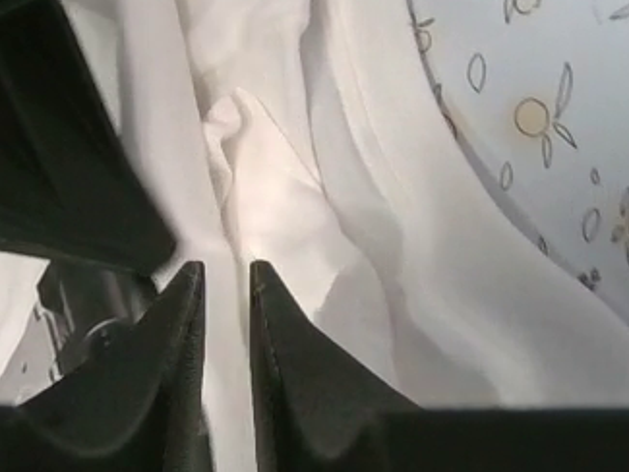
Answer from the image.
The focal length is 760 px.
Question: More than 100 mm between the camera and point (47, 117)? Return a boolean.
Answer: true

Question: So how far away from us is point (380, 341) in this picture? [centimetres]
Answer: About 20.0 cm from the camera.

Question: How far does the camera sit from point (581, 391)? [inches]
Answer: Approximately 6.8 in.

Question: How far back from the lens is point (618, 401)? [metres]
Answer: Somewhere near 0.166 m.

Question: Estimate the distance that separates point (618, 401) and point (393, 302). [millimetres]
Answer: Best guess: 58 mm.

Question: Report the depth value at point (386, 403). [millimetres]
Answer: The depth is 85 mm.

